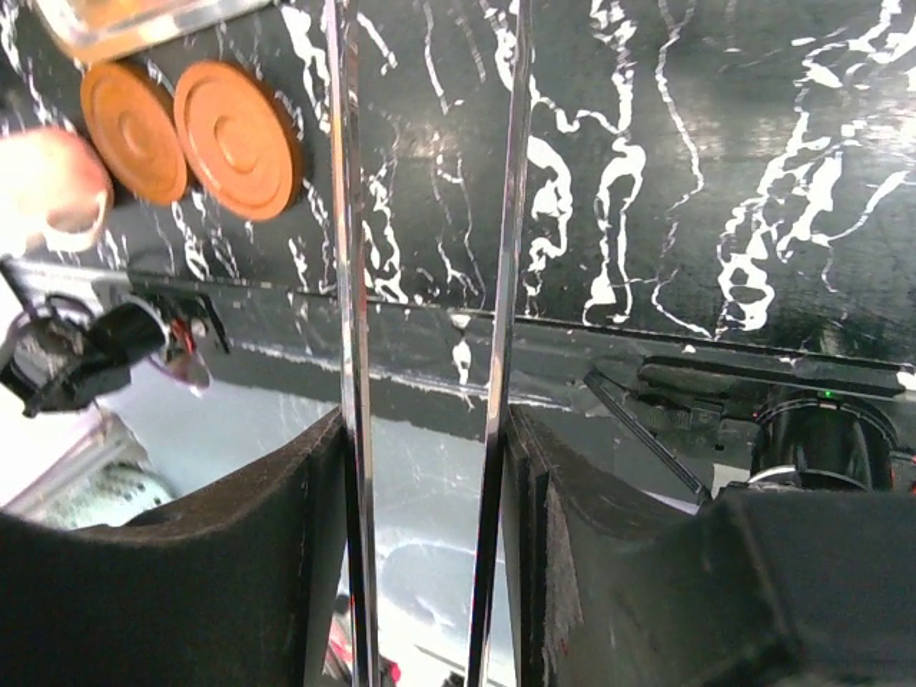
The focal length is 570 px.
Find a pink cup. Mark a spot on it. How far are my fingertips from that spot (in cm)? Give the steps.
Where the fingertips would meet: at (428, 412), depth: about 14.9 cm
Pink cup: at (52, 186), depth: about 45.9 cm
Forward = object depth - fingertip depth = 45.9 - 14.9 = 31.0 cm
Right of the fingertips: about -32.8 cm
Down from the fingertips: about -15.0 cm
Distance = sqrt(forward^2 + right^2 + down^2) = sqrt(31.0^2 + (-32.8)^2 + (-15.0)^2) = 47.6 cm
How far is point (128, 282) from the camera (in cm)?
59.6
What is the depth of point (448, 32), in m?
0.29
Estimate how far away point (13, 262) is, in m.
0.72
